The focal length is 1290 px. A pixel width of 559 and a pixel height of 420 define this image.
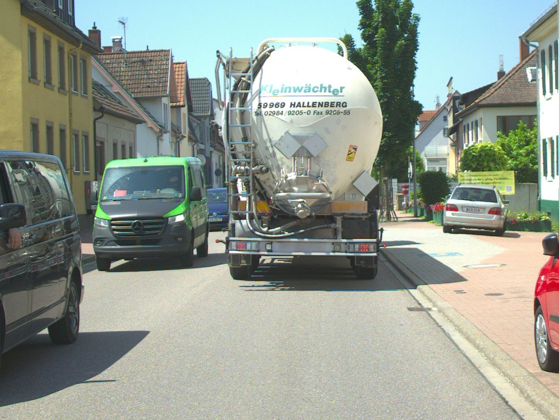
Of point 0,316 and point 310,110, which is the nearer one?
point 0,316

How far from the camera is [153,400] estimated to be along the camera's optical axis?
9486 millimetres

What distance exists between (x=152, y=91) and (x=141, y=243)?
4486 centimetres

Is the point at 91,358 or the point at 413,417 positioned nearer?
the point at 413,417

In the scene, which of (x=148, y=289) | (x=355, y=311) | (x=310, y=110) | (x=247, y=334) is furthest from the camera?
(x=148, y=289)

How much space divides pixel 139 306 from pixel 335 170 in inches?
146

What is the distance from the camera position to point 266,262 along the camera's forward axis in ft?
77.6

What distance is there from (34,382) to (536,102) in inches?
2648

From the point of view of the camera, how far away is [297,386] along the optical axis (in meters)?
10.2

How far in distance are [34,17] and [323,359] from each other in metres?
27.8

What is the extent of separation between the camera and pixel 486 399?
9.53 meters

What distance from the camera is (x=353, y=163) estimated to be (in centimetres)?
1938

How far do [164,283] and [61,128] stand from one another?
2126 cm

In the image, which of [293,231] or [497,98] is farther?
[497,98]

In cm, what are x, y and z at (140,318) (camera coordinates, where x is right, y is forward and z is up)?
(-170, 1583, -132)

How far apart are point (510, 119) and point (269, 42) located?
60061 mm

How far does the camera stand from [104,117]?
4885 centimetres

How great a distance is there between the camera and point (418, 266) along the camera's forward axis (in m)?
24.9

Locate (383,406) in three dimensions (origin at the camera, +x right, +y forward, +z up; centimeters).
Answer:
(75, 929, -141)

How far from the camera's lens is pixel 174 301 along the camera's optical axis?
59.5 ft

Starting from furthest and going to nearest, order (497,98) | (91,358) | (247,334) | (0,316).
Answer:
1. (497,98)
2. (247,334)
3. (91,358)
4. (0,316)

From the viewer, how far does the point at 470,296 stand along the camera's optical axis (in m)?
18.0

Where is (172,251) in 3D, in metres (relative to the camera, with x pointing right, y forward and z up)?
(-2.16, 26.04, -0.82)
